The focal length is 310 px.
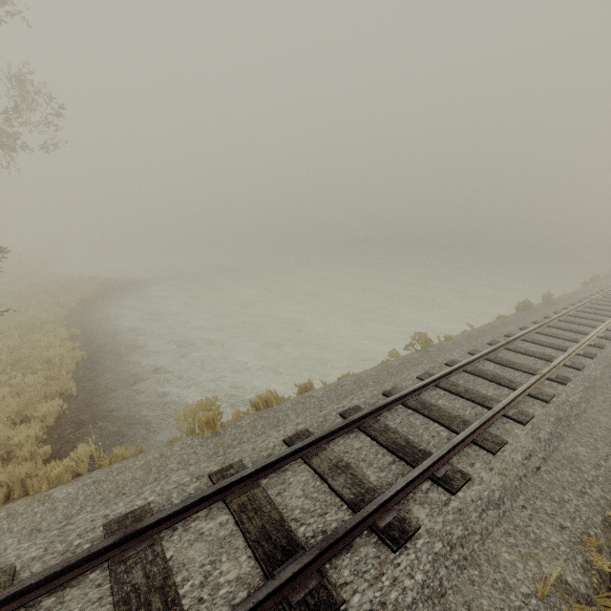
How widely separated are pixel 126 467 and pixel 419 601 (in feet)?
15.4

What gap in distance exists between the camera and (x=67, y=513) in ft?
14.3

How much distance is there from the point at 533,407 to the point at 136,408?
9.59 meters

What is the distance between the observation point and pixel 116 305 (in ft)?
58.0

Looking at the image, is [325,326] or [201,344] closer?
[201,344]

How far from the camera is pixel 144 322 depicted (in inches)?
590

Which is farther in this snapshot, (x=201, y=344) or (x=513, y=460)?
(x=201, y=344)

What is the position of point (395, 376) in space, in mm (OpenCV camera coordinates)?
(2494, 1966, 8445)

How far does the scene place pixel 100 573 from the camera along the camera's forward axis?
11.4 ft

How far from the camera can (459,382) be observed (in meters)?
7.97

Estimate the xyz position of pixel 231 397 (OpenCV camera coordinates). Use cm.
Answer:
(-210, 262, 869)

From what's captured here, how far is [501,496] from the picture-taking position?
184 inches

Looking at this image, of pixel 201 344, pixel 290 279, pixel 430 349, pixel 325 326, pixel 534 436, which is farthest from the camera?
pixel 290 279

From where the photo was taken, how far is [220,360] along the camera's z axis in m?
11.1

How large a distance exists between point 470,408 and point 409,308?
13.9m

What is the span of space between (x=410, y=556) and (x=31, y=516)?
5160mm

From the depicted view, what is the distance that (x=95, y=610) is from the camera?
10.3 ft

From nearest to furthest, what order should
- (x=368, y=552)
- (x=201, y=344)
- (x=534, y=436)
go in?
1. (x=368, y=552)
2. (x=534, y=436)
3. (x=201, y=344)

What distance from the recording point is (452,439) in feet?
19.0

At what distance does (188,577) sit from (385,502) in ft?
8.41

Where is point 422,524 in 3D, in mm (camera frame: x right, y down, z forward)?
(1579, 2958, 4125)

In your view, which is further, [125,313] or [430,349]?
[125,313]
